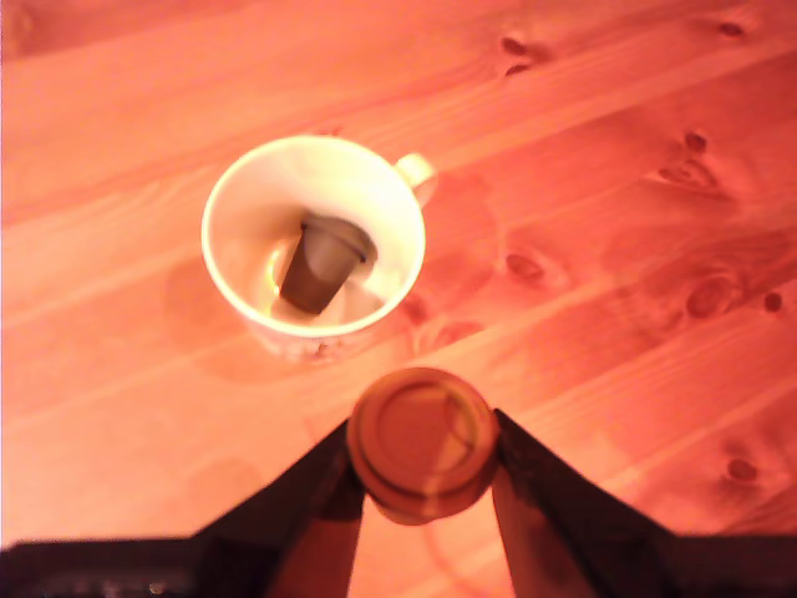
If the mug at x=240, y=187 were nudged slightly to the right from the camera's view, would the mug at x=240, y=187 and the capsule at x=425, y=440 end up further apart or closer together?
closer together
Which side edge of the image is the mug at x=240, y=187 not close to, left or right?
right
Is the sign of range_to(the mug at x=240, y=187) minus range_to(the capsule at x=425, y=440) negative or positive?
positive
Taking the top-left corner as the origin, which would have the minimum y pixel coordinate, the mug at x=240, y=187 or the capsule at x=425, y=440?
the mug
